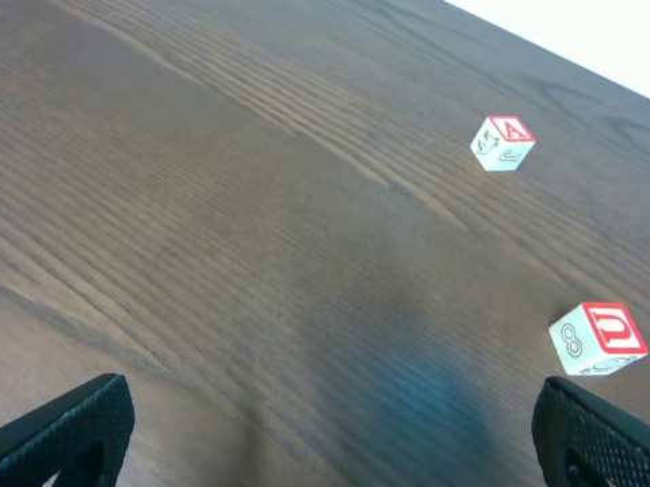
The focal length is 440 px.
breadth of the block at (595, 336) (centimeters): 4.3
